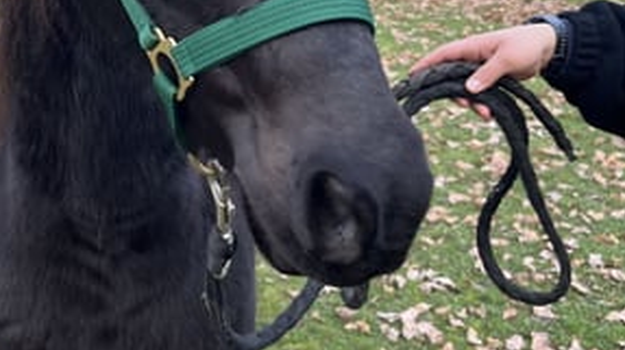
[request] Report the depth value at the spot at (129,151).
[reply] Around 105.3 cm
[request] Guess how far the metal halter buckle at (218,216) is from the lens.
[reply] Around 98.3 cm
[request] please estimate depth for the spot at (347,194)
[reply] Around 72.6 cm
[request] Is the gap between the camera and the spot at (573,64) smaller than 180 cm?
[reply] Yes
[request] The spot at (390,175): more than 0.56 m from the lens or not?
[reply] Yes
